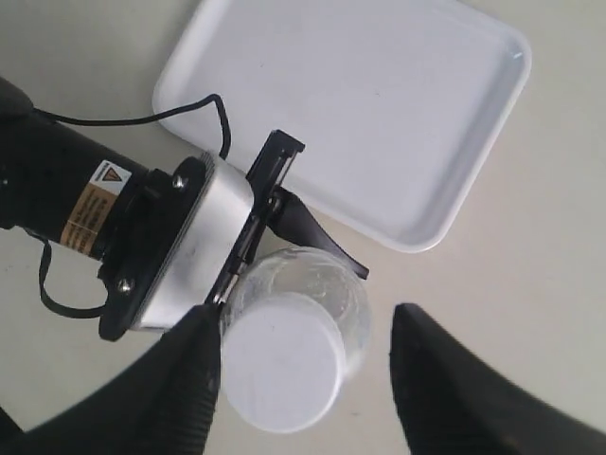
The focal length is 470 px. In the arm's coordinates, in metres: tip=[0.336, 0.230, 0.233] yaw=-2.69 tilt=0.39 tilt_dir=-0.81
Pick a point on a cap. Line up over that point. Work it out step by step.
Cap: at (281, 360)
Spot straight below the gripper: (314, 320)
Error right in the image ≈ -0.009 m
Error up in the image ≈ -0.012 m
Image right, in the arm's axes = (cos(yaw), sin(yaw)) = (cos(-2.69), sin(-2.69)) = (-0.900, -0.436)
Image up, in the arm's axes = (-sin(yaw), cos(yaw)) = (0.436, -0.900)
Move = error right × image right + error up × image up = -0.009 × (-0.900, -0.436) + (-0.012) × (0.436, -0.900) = (0.003, 0.015) m
Target = tip + move = (0.336, 0.230) + (0.003, 0.015) = (0.339, 0.245) m
Distance to move = √(0.003² + 0.015²) = 0.015 m
Already lined up (within 0.02 m)? 0.015 < 0.02, so yes
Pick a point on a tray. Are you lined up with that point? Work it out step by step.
Tray: at (350, 105)
Spot straight below the gripper: (314, 320)
Error right in the image ≈ 0.010 m
Error up in the image ≈ 0.123 m
Image right, in the arm's axes = (cos(yaw), sin(yaw)) = (cos(-2.69), sin(-2.69)) = (-0.900, -0.436)
Image up, in the arm's axes = (-sin(yaw), cos(yaw)) = (0.436, -0.900)
Move = error right × image right + error up × image up = 0.010 × (-0.900, -0.436) + 0.123 × (0.436, -0.900) = (0.045, -0.115) m
Target = tip + move = (0.336, 0.230) + (0.045, -0.115) = (0.381, 0.115) m
Distance to move = √(0.045² + (-0.115)²) = 0.123 m
Lined up (within 0.02 m)? 0.123 ≥ 0.02, so no
